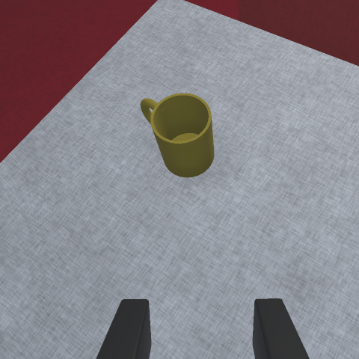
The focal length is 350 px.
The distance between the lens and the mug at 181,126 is 436mm.
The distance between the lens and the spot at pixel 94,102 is 499mm.
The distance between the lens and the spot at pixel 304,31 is 805mm.
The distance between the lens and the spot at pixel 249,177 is 417mm.
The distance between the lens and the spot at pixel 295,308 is 347mm.
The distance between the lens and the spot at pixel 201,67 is 503mm.
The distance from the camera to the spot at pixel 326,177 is 404mm.
